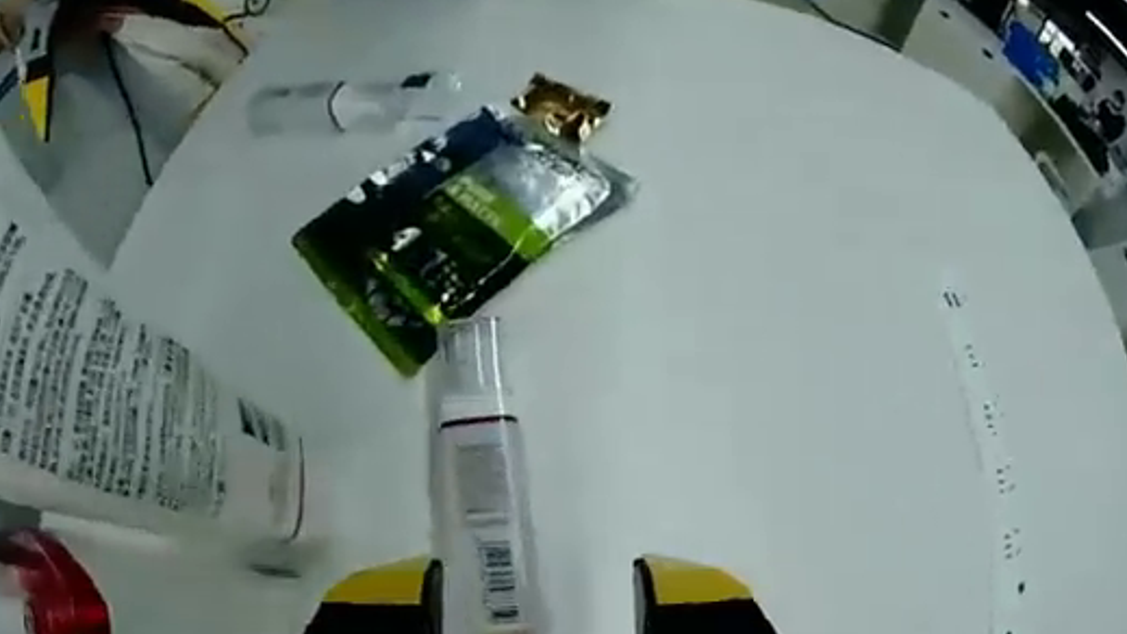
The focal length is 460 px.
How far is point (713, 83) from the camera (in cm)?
30.2
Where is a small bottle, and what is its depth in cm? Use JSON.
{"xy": [494, 606], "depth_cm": 12.8}
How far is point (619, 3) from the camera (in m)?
0.37
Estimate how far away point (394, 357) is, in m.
0.19
